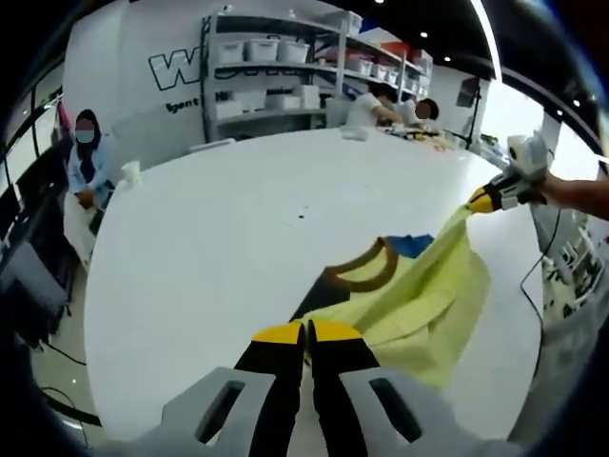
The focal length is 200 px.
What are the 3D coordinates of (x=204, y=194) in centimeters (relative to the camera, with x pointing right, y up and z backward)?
(-25.3, 8.2, -44.1)

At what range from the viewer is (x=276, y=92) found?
221.1 centimetres

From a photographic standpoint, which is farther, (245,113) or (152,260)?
(245,113)

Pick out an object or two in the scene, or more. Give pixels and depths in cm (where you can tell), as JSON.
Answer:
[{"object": "black cable", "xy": [521, 287]}, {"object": "brown collar", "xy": [366, 268], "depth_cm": 29.4}, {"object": "yellow garment", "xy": [428, 295]}, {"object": "white table", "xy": [238, 219], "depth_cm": 37.4}]

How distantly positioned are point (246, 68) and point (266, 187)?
225.0cm

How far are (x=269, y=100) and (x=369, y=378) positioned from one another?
2525 millimetres

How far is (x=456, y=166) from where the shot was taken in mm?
811

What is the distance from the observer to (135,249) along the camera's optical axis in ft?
0.94

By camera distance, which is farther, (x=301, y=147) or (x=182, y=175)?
(x=301, y=147)

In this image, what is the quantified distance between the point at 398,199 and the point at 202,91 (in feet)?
7.72

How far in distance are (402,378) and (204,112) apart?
2.56 m

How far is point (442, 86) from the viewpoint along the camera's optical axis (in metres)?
3.18

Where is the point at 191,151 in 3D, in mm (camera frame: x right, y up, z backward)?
(-667, 437, -961)

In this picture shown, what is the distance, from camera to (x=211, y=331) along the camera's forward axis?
0.672 ft

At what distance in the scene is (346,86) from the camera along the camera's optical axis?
2.74 meters

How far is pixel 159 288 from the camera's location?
0.24 m

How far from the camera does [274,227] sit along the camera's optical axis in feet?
1.19

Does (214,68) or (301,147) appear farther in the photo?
(214,68)
